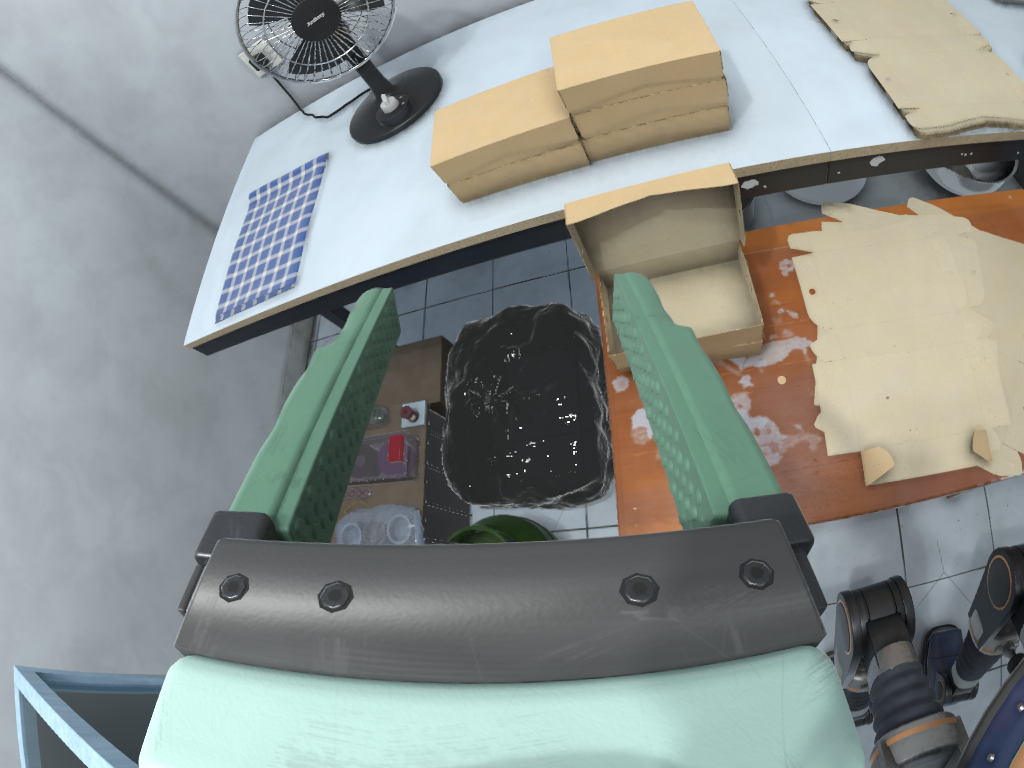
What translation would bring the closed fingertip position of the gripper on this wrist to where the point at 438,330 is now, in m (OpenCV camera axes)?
(-0.232, -0.144, 1.460)

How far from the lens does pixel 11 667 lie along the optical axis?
63.6 centimetres

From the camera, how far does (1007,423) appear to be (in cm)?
42.5

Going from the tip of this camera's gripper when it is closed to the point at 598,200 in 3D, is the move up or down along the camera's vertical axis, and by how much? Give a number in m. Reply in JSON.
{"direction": "up", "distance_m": 0.171}

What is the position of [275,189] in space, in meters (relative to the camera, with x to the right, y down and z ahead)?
(-0.495, -0.407, 0.947)

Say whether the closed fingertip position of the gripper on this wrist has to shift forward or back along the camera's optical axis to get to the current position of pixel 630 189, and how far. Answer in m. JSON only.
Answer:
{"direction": "forward", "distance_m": 0.350}

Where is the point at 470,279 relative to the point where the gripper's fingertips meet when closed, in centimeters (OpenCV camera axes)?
(-13.3, -31.3, 148.3)

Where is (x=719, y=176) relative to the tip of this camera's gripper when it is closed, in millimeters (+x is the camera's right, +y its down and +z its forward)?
(217, -188, 308)

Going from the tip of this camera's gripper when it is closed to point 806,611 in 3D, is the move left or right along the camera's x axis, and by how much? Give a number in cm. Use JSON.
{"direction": "right", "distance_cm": 3.7}

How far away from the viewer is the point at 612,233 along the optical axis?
58.0cm

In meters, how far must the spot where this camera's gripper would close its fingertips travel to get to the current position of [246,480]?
0.101

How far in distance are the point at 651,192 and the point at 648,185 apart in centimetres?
1.3

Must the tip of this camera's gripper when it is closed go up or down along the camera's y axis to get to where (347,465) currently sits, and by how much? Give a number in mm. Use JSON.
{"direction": "down", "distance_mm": 45}

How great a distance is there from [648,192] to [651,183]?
0.015 m

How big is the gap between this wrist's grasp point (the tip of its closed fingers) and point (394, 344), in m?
0.038

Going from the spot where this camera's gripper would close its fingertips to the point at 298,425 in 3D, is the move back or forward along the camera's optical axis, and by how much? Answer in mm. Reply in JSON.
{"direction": "back", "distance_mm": 63}

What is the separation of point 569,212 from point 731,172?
0.181 meters

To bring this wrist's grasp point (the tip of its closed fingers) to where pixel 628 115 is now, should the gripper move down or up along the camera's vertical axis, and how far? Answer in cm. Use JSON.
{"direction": "up", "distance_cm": 29.2}

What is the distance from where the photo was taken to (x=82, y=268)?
3.368ft

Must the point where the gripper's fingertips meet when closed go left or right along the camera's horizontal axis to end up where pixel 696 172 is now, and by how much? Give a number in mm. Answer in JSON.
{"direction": "right", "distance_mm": 198}
